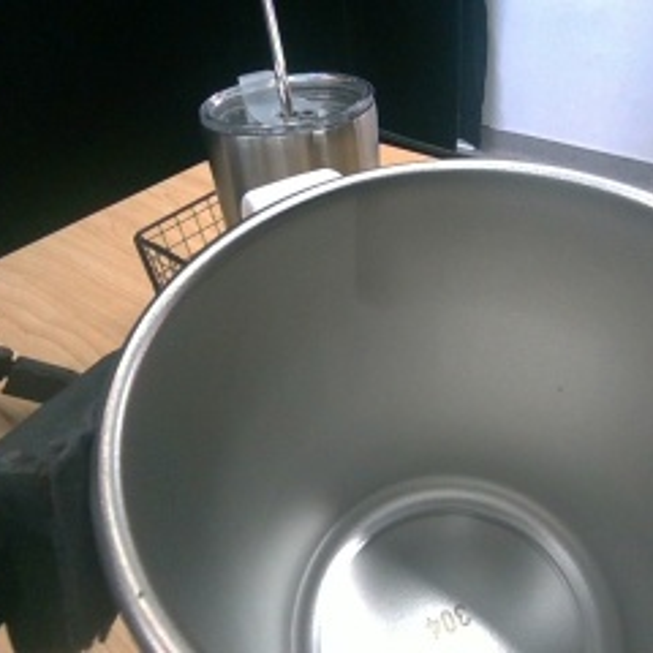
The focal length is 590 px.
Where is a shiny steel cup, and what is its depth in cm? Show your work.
Position in the image: (265, 145)
Edge pixels: (209, 161), (376, 121)
Size in pixels = sqrt((376 - 209)^2 + (161 - 121)^2) = 172 px
Actual size ≈ 8.3 cm
Depth = focal length * actual size / size in pixels = 590 * 8.3 / 172 = 28.5 cm
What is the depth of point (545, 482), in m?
0.107
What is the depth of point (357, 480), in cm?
10.8
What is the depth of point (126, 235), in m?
0.535
